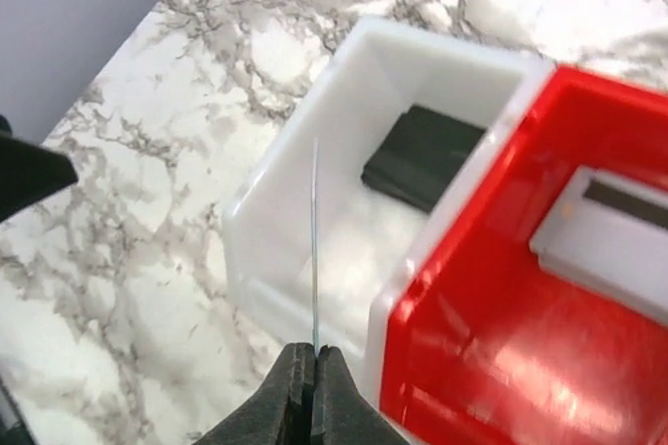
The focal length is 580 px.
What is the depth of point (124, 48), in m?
0.57
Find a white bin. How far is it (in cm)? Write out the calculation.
Pixel: (399, 68)
Endpoints: (280, 339), (447, 36)
Span in pixels = √((447 - 280)² + (339 - 36)²) = 346 px
Real span ≈ 18.6 cm
Depth = focal length · real span / span in pixels = 580 · 18.6 / 346 = 31.2 cm
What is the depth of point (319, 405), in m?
0.10
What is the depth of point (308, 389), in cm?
10.9
